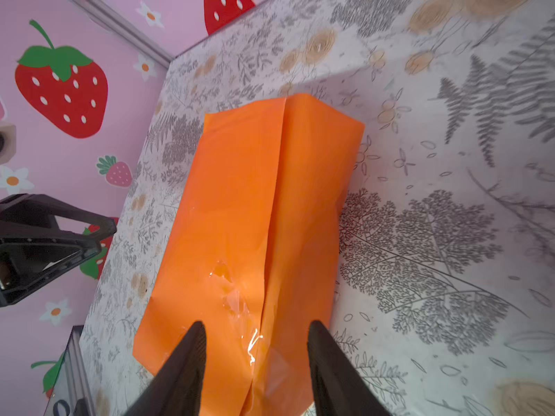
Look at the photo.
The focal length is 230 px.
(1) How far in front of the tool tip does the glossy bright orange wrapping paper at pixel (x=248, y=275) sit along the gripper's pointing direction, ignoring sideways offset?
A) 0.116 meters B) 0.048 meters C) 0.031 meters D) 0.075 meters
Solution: B
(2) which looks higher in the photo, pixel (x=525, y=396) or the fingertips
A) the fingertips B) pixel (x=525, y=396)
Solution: A
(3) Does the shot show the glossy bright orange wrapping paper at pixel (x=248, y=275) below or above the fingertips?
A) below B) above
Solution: B
